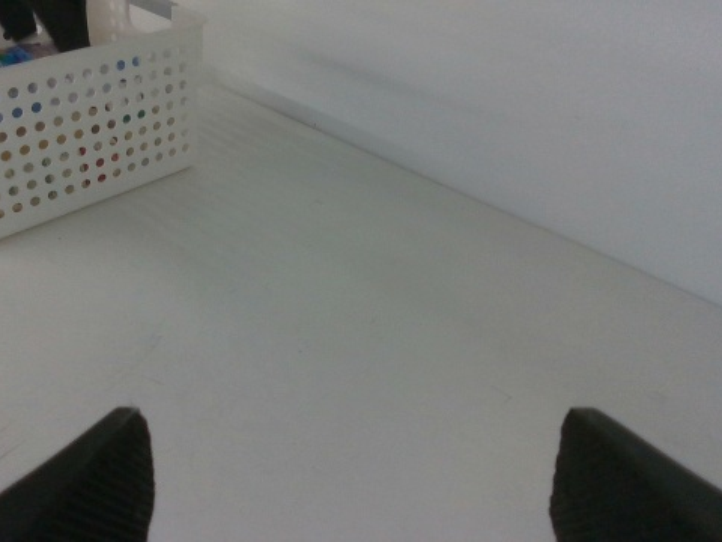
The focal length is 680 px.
[request] Which is closest to the camera between point (x=448, y=124) and point (x=618, y=143)?
Options: point (x=618, y=143) | point (x=448, y=124)
[reply] point (x=618, y=143)
[request] distance point (x=476, y=357) and point (x=618, y=143)
Options: 17.2 in | 8.7 in
[reply] 8.7 in
[request] How much larger is the depth of point (x=459, y=282) than that of point (x=45, y=333)?
Options: 4.0 in | 2.2 in
[reply] 4.0 in
[request] Checking: how far is point (x=336, y=244) from my camera right now?
Options: 23.4 in | 13.9 in
[reply] 23.4 in
[request] Compared with point (x=476, y=357), is point (x=137, y=127) farther from the camera?
Options: No | Yes
[reply] Yes
[request] Between point (x=459, y=282) and point (x=448, y=124), what's the distance?
Options: 5.0 in | 7.0 in | 9.9 in | 14.1 in
[reply] 7.0 in
